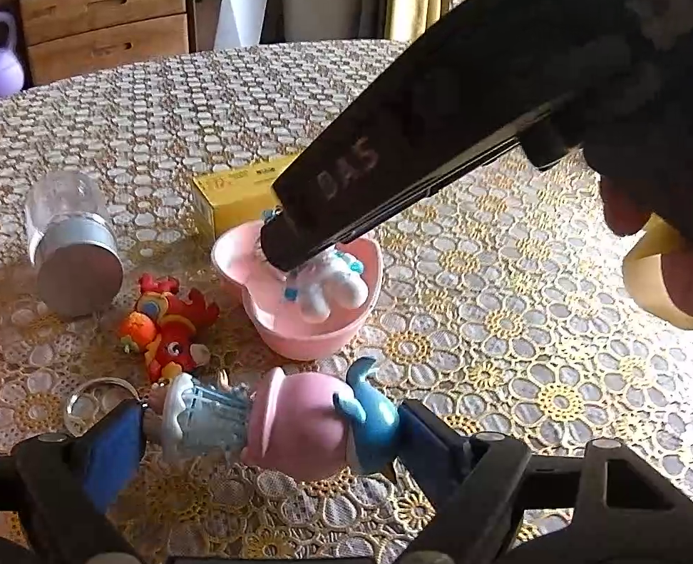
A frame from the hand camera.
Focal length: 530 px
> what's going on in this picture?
a gripper is holding a small pink and blue figurine over a patterned tablecloth, while another black gripper reaches into a pink bowl with a white toy in it.
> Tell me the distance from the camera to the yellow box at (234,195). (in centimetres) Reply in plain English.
Estimated at 23.8 centimetres.
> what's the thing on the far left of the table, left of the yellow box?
it's a clear jar with a silver lid, lying on its side.
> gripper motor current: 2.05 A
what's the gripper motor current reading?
2.05 A
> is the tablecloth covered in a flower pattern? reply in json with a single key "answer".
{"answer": "yes"}
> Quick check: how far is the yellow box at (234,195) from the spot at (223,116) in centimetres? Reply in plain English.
17.8 centimetres
